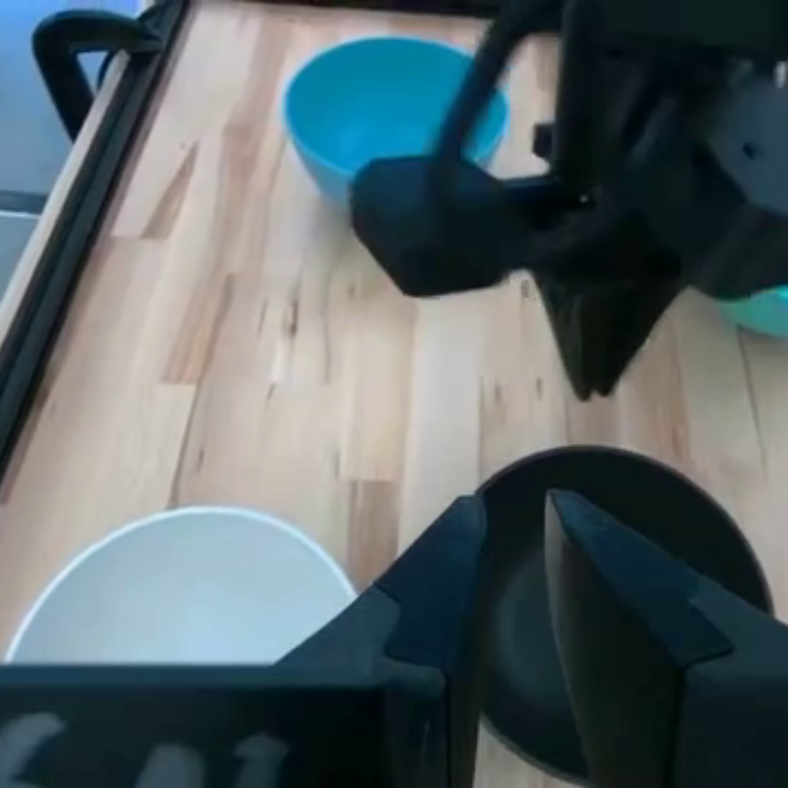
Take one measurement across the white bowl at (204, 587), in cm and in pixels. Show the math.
Real span: about 12.9 cm
Edge pixels: (49, 584), (351, 587)
Apparent span = sqrt((351 - 49)^2 + (587 - 584)^2) = 302 px
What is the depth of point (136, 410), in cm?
42.9
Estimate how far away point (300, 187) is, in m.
0.533
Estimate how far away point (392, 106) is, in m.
0.531
